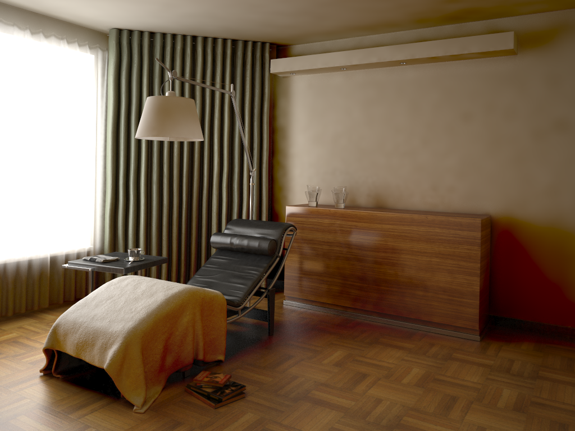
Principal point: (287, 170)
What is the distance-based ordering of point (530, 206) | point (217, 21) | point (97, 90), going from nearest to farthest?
point (530, 206) → point (217, 21) → point (97, 90)

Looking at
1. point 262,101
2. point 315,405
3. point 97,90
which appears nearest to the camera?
point 315,405

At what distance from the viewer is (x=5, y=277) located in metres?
3.86

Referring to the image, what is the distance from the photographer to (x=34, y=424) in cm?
233

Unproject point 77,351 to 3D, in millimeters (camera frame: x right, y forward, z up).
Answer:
(-1130, 2665, -971)

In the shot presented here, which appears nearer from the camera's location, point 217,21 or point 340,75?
point 217,21

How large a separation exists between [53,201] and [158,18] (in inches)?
69.9

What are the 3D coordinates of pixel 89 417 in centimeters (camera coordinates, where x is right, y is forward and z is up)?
(-96, 240, -120)

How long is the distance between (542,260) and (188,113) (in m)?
2.86

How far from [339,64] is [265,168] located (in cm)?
122

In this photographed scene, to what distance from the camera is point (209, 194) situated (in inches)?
191

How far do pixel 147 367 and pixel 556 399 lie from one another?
2.22 meters

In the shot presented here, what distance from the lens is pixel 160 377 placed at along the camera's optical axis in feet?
8.91

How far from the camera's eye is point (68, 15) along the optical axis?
4159 mm

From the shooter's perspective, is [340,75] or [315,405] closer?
[315,405]

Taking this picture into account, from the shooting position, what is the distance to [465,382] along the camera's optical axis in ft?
9.53

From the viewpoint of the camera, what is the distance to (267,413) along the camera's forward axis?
2478mm

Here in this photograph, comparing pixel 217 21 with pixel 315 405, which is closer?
pixel 315 405

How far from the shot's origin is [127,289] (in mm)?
2977

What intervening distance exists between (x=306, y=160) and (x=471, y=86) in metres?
1.67

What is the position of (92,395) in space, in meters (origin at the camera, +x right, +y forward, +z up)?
(-1.03, 2.64, -1.19)

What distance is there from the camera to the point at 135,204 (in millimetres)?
4557

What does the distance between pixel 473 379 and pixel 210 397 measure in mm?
1549
